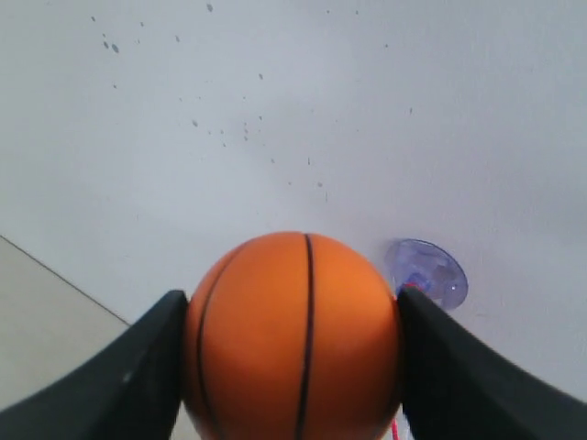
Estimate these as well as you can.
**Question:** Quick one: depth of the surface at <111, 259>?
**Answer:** 44.1 centimetres

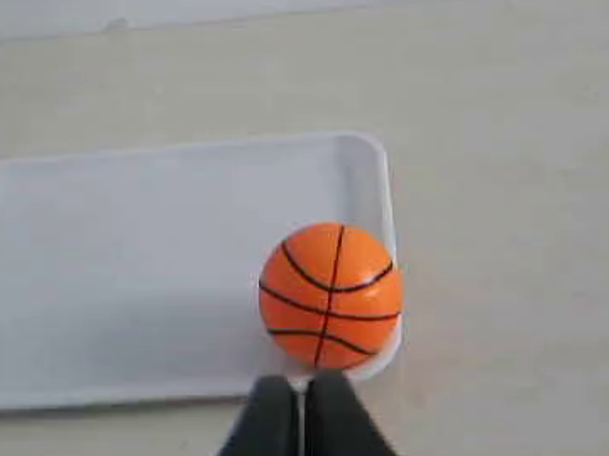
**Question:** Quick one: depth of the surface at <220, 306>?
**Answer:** 40.0 centimetres

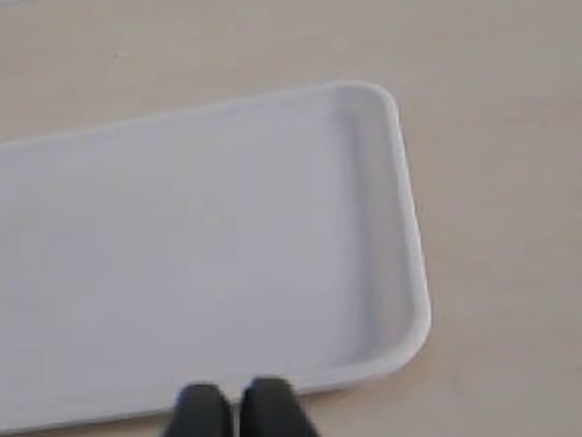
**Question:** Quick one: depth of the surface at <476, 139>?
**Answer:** 45.3 centimetres

